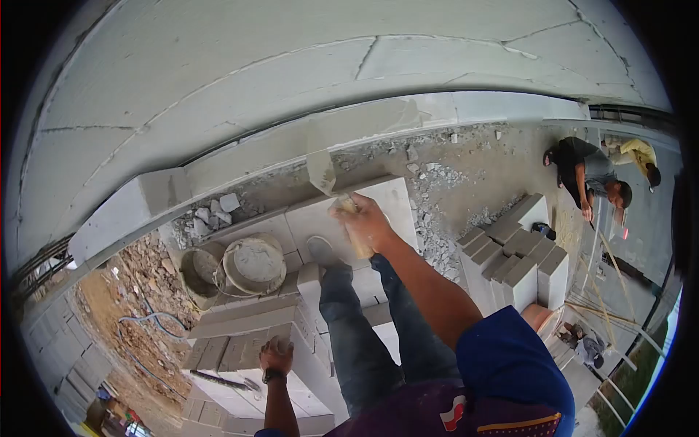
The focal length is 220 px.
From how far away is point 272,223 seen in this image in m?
1.043

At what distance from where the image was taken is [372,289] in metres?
1.175

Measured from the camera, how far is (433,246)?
134.6 centimetres

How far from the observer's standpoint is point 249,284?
95.8 centimetres

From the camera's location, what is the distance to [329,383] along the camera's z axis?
2.648ft

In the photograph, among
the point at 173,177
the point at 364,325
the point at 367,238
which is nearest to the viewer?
the point at 367,238

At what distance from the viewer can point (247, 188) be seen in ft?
3.700

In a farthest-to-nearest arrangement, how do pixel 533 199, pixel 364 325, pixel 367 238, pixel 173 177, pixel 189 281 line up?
pixel 533 199 > pixel 189 281 > pixel 364 325 > pixel 173 177 > pixel 367 238

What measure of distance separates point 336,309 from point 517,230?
1251 mm

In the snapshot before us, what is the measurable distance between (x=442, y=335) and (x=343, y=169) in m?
0.993

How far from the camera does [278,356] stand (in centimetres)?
54.3

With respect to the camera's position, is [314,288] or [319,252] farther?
[319,252]

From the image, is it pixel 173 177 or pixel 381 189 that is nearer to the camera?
pixel 173 177

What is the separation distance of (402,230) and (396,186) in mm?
218

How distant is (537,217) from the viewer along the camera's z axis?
47.20 inches

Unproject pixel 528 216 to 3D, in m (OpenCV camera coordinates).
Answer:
(1.285, -0.044, 1.233)

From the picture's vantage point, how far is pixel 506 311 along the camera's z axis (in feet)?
0.898

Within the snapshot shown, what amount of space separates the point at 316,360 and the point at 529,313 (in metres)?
1.164

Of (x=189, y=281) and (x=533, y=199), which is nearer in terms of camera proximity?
(x=189, y=281)

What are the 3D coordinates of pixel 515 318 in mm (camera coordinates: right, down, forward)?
(254, 147, 249)

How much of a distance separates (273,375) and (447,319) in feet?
1.565

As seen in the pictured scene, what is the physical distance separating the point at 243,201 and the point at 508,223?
5.594 ft

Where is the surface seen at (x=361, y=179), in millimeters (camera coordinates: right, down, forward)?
(67, -239, 1233)
